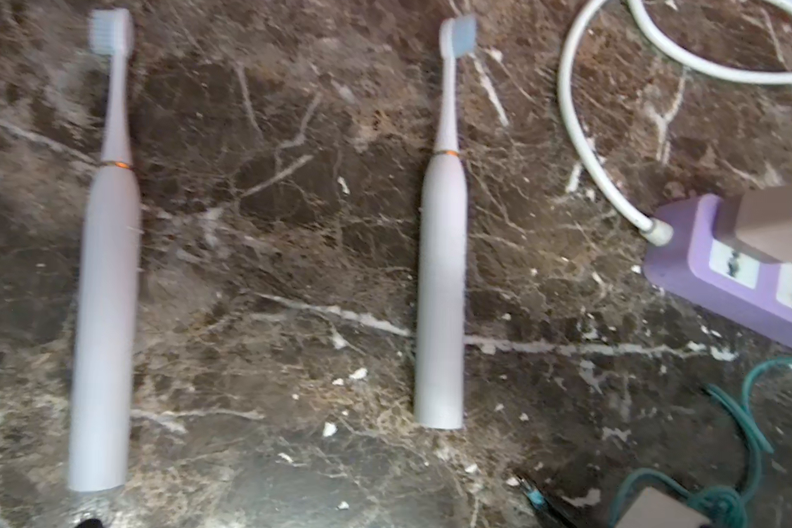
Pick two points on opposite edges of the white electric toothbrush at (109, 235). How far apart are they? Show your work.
Physical size ≈ 20.9 cm
Opposite edges: (96, 490), (121, 9)
Size in pixels = √((121 − 96)² + (490 − 9)²) = 482 px
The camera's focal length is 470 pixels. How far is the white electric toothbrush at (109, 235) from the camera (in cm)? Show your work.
Depth = focal length × physical size / size in pixels = 470 × 20.9 / 482 = 20.4 cm
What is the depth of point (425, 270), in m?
0.25
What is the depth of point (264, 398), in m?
0.24
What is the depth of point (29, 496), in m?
0.22
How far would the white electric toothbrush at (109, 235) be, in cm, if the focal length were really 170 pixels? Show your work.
Depth = focal length × physical size / size in pixels = 170 × 20.9 / 482 = 7.4 cm
